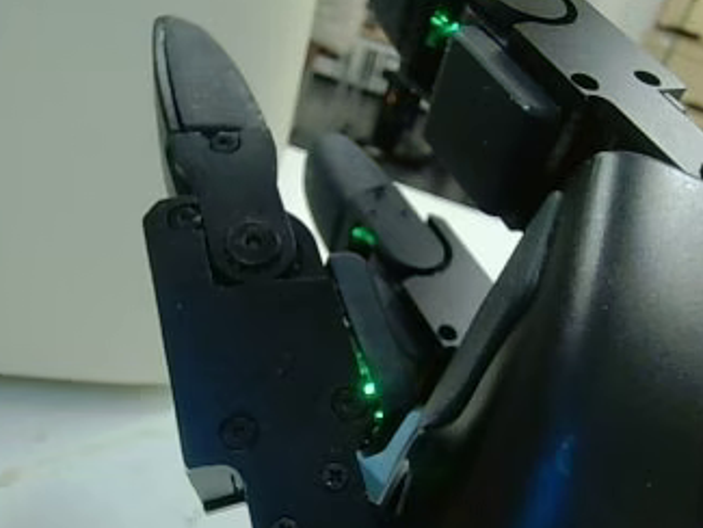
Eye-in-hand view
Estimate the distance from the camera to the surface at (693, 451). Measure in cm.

5.3cm.

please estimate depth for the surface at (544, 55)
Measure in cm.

8.4cm.

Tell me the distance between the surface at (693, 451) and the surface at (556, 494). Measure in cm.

1.3cm.

